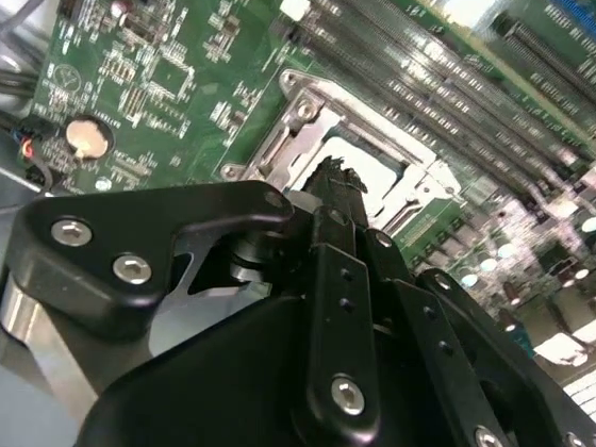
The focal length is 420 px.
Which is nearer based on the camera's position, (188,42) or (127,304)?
(127,304)

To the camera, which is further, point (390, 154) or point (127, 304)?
point (390, 154)

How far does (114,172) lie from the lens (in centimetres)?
21.9

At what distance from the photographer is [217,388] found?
2.48 inches

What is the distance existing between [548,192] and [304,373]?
6.90 inches

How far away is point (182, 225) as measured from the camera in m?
0.086

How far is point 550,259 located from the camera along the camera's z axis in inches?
8.73

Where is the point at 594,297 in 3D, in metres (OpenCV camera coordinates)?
(0.157, 0.039, 0.220)

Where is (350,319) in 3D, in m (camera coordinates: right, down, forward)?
(0.010, 0.018, 0.079)

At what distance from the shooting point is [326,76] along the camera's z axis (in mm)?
180

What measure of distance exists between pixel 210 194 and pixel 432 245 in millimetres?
158

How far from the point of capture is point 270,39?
0.174m

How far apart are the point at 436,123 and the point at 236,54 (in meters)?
0.093

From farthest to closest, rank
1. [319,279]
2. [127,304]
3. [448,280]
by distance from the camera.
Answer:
1. [448,280]
2. [319,279]
3. [127,304]

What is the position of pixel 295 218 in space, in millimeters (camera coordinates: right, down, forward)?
(-1, -1, 118)

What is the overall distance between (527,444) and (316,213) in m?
0.071

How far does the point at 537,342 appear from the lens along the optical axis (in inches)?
8.88

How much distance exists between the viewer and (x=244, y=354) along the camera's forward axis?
2.77 inches

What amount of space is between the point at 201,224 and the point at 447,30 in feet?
0.433

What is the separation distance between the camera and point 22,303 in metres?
0.070

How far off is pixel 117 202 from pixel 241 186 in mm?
33

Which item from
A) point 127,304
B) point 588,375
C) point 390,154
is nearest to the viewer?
point 127,304

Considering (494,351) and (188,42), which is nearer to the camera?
(494,351)
